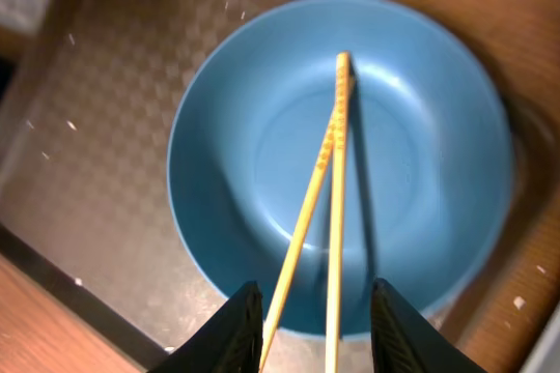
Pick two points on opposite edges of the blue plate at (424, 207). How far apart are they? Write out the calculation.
Physical size ≈ 20.1 cm
Edge pixels: (181, 104), (503, 221)
Size in the image = sqrt((503 - 181)^2 + (221 - 104)^2) = 343 px
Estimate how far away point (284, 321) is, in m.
0.20
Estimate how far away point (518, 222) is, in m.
0.22
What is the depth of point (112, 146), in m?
0.28
